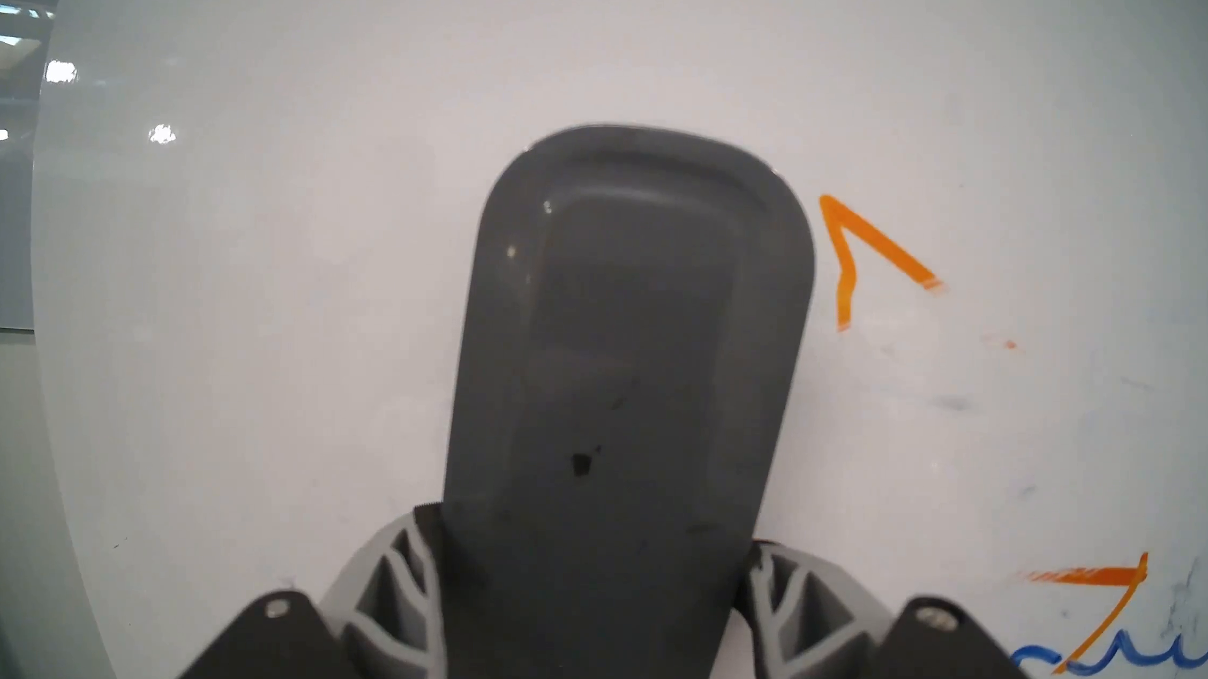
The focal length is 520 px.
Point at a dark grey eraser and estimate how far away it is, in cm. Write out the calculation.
Pixel: (628, 431)
Opposite edges: (453, 401), (770, 470)
Span in pixels = sqrt((770 - 453)**2 + (470 - 401)**2) = 324 px
Real span ~ 6.2 cm
Depth = focal length * real span / span in pixels = 520 * 6.2 / 324 = 10.0 cm
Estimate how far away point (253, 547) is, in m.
0.139
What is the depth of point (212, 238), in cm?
12.3
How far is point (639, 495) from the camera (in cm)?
9.8
